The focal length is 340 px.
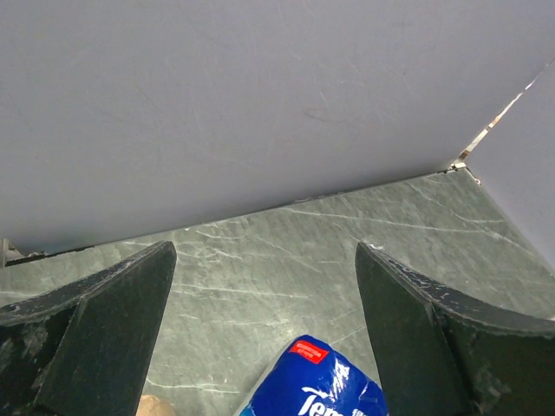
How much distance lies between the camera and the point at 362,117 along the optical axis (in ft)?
1.389

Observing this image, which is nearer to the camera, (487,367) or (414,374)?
(487,367)

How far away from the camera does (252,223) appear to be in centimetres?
45.7

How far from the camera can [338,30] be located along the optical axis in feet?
0.991

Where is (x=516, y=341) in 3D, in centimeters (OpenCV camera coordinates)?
(4.0, 2.2, 5.6)

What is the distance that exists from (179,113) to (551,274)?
585mm

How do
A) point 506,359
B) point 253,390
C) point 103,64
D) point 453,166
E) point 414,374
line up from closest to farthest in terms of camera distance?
point 506,359
point 414,374
point 103,64
point 253,390
point 453,166

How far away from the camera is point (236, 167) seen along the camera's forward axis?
0.410 meters

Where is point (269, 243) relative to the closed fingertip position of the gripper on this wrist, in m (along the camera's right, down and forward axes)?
(-0.011, 0.024, 0.295)

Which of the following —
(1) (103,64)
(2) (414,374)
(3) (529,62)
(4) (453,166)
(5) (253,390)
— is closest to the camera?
(2) (414,374)

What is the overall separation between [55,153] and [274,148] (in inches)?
8.80

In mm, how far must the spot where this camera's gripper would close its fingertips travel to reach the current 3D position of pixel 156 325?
57

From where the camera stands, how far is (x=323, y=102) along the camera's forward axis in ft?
1.220

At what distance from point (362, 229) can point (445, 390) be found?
16.64 inches

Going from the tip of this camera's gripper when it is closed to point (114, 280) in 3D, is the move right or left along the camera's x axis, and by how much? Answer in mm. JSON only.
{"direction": "left", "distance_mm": 47}

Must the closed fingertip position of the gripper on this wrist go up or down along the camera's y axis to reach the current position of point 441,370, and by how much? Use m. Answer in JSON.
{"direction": "down", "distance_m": 0.019}

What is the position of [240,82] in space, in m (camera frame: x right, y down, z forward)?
(-0.033, -0.117, 0.309)

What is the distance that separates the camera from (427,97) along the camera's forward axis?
440 millimetres

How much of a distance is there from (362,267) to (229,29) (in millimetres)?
218

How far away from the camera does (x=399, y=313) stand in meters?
0.104

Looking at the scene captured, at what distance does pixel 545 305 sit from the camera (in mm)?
482

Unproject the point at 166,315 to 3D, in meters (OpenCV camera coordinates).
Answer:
(-0.118, 0.114, 0.365)

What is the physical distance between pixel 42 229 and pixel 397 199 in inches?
19.08

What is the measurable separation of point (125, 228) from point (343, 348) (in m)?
0.301

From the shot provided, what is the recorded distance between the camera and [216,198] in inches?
17.58

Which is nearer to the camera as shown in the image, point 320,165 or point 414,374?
point 414,374

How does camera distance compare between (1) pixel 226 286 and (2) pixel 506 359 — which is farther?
(1) pixel 226 286
